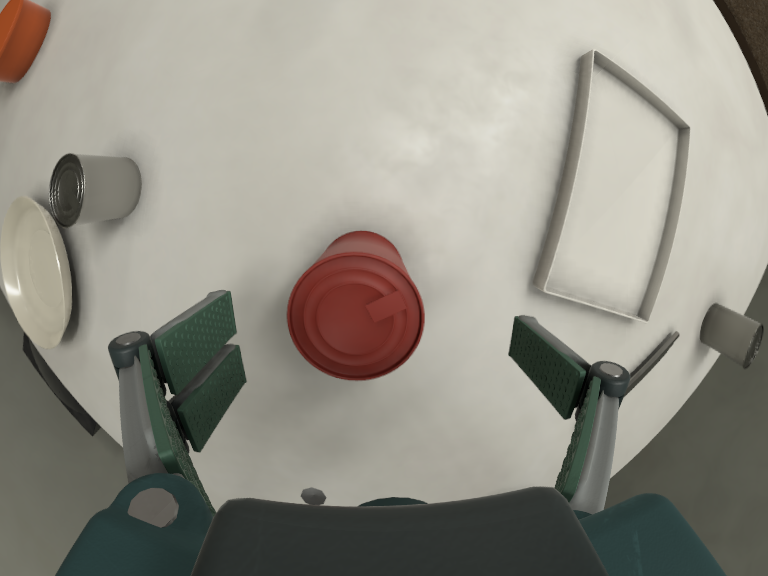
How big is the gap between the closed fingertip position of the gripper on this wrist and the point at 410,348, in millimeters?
46

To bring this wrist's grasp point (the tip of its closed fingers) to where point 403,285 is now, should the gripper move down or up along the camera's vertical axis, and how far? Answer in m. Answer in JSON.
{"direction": "up", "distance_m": 0.031}

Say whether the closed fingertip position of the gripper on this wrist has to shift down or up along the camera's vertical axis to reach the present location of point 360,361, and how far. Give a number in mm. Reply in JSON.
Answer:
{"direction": "down", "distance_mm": 22}

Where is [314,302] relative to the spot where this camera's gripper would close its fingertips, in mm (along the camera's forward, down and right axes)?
(27, -20, -41)

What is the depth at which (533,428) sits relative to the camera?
1.357ft

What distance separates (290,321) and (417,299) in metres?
0.086

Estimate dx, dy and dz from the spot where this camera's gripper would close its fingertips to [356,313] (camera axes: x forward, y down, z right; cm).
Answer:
(3.0, -1.3, -1.3)

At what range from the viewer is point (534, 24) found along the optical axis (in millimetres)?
254

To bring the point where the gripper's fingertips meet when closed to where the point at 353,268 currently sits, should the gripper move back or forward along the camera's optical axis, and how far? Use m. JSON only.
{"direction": "forward", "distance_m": 0.021}

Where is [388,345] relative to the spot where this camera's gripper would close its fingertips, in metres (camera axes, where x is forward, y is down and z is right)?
(0.037, 0.010, 0.008)

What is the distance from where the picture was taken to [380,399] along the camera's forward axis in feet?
1.253

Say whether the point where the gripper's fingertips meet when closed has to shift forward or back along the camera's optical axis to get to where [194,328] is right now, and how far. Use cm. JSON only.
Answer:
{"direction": "back", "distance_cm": 5.2}

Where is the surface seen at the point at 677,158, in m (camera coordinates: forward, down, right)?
(0.293, -0.199, 0.451)

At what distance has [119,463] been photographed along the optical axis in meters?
0.661

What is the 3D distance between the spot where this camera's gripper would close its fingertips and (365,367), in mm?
50

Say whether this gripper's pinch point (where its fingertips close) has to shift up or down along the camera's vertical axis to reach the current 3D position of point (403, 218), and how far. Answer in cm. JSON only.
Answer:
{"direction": "up", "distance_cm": 10.3}

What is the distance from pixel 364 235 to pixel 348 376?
13.3 centimetres

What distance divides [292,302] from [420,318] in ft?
0.280

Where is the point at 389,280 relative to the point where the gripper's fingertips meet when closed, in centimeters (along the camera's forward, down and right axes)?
(2.4, -3.5, 0.8)

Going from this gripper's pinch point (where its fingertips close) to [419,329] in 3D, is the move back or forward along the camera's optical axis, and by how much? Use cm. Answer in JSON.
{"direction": "forward", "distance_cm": 3.3}
